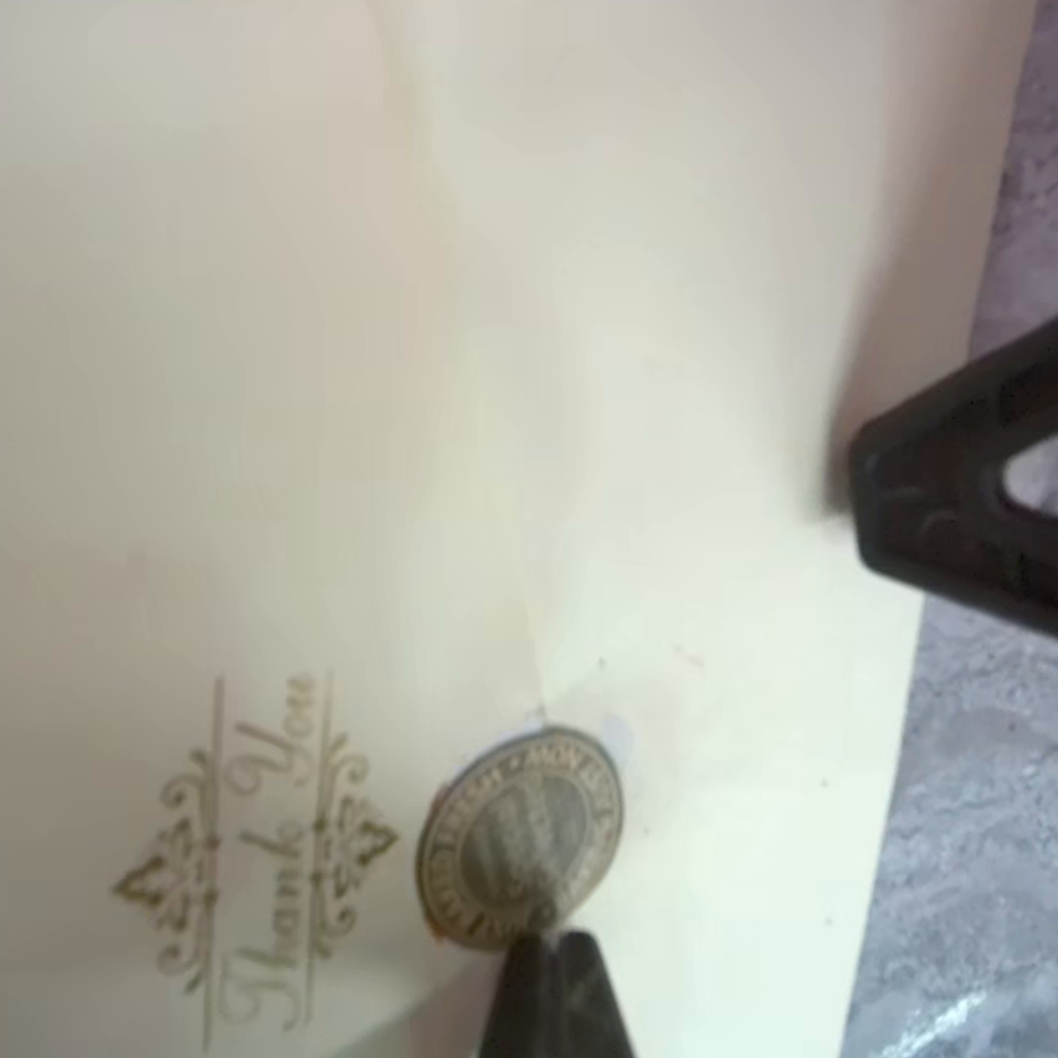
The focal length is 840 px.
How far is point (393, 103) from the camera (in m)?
0.073
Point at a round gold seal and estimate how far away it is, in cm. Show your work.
Position in the image: (522, 836)
Edge pixels: (416, 880), (623, 797)
Span in pixels = sqrt((623 - 416)^2 + (880 - 797)^2) = 223 px
Real span ≈ 2.5 cm
Distance from the camera = focal length * real span / span in pixels = 840 * 2.5 / 223 = 9.4 cm
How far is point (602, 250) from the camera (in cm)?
8.3
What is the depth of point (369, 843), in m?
0.086
